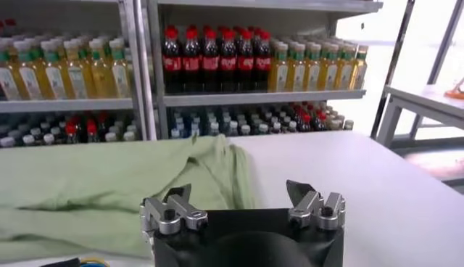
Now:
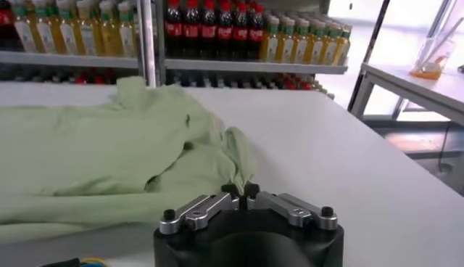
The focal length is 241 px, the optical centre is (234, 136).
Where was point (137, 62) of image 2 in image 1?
[132, 102]
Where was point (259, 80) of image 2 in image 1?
[268, 111]
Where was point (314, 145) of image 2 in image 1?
[395, 234]
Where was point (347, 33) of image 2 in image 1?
[363, 54]
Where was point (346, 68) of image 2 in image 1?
[364, 91]
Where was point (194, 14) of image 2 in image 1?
[194, 46]
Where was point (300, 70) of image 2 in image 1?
[314, 97]
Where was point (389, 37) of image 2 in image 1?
hidden
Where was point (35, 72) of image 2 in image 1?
[22, 120]
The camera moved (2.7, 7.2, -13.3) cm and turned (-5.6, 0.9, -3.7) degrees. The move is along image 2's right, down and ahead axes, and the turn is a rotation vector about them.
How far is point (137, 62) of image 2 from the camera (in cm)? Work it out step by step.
In image 1: (132, 102)
Lens distortion: small
Corrected for the turn = (132, 102) rotated by (5.6, -0.9, 3.7) degrees = (129, 70)
Disparity in x = 129 - 137 = -8 px, too small to triangulate
Depth by eye ≈ 100.1 cm
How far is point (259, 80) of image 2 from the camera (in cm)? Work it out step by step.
In image 1: (268, 111)
Lens distortion: small
Corrected for the turn = (268, 111) rotated by (5.6, -0.9, 3.7) degrees = (267, 89)
Disparity in y = 89 - 80 = 9 px, too small to triangulate
Depth by eye ≈ 134.8 cm
